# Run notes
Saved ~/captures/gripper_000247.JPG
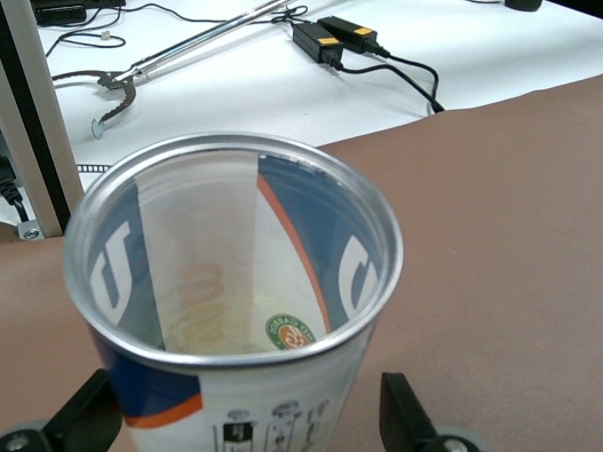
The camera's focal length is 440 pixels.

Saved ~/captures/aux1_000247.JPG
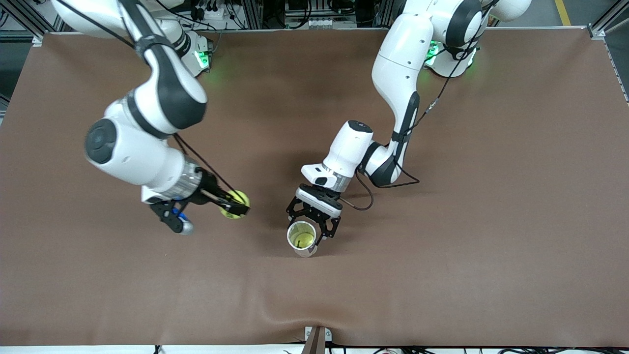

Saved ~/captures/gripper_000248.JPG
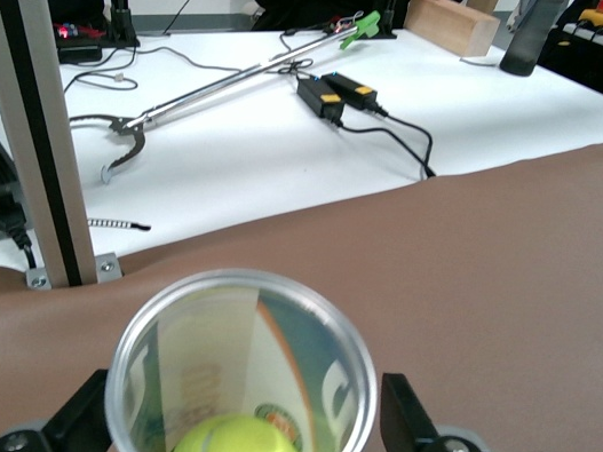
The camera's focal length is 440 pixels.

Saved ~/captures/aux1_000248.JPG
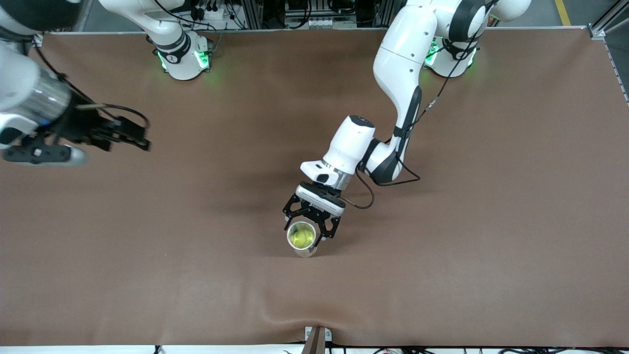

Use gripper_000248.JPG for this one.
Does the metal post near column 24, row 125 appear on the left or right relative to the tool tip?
left
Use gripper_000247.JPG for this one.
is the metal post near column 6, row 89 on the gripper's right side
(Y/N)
N.
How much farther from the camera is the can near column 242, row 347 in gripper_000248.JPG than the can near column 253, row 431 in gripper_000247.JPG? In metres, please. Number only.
0.074
